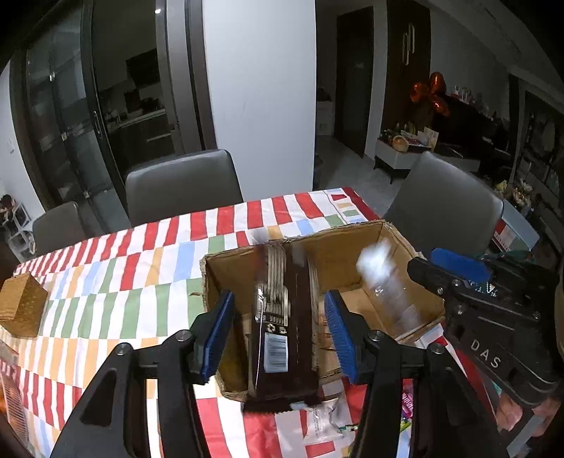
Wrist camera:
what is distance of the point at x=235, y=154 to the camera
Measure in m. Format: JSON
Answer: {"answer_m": 1.204}
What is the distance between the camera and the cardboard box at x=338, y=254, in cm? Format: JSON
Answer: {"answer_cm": 27.6}
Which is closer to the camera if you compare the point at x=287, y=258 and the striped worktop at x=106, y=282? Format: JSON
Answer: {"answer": "point at x=287, y=258"}
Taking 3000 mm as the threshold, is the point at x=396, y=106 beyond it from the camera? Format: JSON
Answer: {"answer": false}
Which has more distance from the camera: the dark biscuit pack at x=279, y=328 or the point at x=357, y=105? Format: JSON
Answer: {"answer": "point at x=357, y=105"}
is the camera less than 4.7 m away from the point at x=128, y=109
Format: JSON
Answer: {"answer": true}
